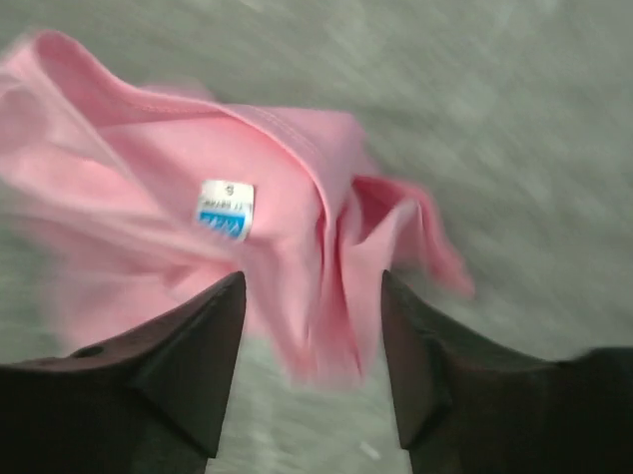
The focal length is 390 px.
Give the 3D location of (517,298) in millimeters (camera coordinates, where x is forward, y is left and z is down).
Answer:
(284, -148, 46)

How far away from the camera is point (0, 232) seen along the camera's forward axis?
1.325 ft

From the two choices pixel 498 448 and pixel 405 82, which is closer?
pixel 498 448

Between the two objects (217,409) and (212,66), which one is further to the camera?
(212,66)

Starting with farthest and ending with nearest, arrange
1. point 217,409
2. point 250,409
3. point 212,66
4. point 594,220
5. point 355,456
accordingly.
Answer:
1. point 212,66
2. point 250,409
3. point 355,456
4. point 594,220
5. point 217,409

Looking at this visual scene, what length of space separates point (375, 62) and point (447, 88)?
6.2 centimetres

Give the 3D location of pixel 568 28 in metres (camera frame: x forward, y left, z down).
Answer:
(0.283, -0.187, -0.155)

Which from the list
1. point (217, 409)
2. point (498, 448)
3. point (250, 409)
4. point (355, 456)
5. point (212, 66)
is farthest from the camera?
point (212, 66)

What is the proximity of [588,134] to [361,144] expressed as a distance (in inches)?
6.49

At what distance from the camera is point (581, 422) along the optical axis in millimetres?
37

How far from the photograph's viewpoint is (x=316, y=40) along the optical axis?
33.1cm

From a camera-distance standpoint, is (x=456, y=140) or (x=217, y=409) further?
(x=456, y=140)

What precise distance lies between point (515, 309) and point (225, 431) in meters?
0.256

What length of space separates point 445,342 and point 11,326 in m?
0.462

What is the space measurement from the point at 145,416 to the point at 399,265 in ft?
0.831

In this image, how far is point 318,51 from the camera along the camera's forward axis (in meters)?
0.330

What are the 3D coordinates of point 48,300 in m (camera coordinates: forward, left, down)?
(0.381, 0.258, 0.062)

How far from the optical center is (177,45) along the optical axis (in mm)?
364

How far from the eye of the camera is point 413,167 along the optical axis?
1.005 ft

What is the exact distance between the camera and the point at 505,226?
11.35 inches

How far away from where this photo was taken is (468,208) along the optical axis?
0.968 ft

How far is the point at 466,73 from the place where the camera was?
300mm

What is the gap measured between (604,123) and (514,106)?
0.205 ft
